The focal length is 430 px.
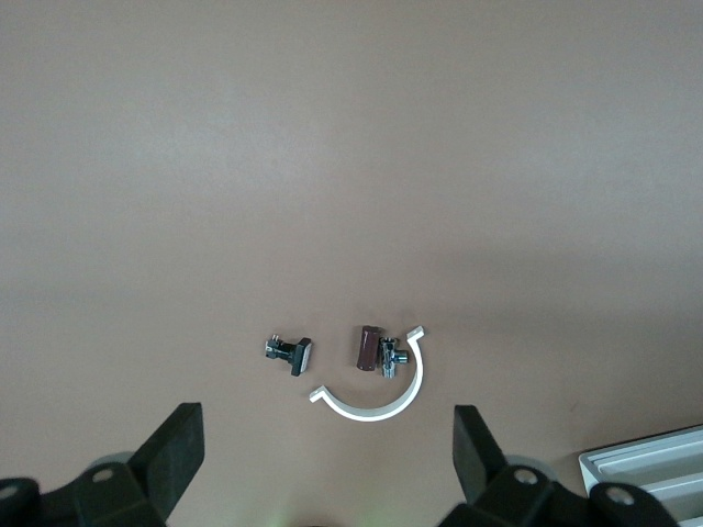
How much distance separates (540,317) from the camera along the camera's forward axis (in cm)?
62.7

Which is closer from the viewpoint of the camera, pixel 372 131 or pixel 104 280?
pixel 372 131

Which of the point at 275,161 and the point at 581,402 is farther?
the point at 581,402

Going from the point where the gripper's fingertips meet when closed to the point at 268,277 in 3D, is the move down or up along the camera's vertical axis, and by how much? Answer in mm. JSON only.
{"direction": "up", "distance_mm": 49}

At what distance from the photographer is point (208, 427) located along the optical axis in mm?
671

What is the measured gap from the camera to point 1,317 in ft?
2.127

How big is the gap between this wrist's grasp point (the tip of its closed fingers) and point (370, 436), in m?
0.543

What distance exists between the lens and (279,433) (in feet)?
2.198

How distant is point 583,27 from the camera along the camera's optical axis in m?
0.557

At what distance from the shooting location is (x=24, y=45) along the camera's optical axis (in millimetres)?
578

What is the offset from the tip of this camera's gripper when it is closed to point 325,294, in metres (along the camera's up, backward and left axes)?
(0.023, -0.465, 0.033)

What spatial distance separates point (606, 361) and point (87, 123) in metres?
0.832

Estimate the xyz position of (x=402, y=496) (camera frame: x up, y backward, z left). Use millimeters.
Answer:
(-370, -684, -77)

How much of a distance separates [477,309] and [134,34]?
613mm

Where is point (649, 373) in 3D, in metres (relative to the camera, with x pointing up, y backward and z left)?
(-0.160, -0.637, -0.445)

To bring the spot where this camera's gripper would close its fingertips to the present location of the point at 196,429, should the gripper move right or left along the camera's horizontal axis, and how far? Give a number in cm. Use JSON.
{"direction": "left", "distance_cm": 4.4}

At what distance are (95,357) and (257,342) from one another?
10.16 inches

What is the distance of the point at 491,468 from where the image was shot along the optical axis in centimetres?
11.5

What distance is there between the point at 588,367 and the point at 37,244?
0.844 meters

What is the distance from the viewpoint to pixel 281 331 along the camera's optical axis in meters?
0.641

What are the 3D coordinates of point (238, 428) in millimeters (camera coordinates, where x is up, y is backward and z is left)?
(-254, -671, 184)

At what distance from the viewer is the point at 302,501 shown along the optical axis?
2.265 feet

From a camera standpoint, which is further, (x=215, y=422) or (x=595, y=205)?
(x=215, y=422)

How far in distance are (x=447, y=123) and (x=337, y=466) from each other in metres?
0.546

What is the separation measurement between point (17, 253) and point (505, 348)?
0.745 m
